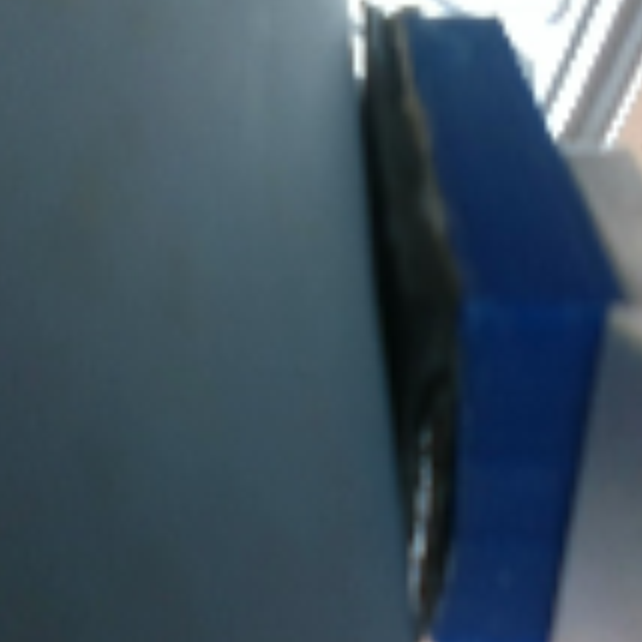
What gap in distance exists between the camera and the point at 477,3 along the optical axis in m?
0.32

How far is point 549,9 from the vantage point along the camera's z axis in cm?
32.9

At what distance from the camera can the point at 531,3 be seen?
1.073 feet

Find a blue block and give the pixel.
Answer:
[507,327]

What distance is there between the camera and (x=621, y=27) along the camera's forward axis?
339 mm

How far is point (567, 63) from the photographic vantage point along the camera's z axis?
13.37 inches
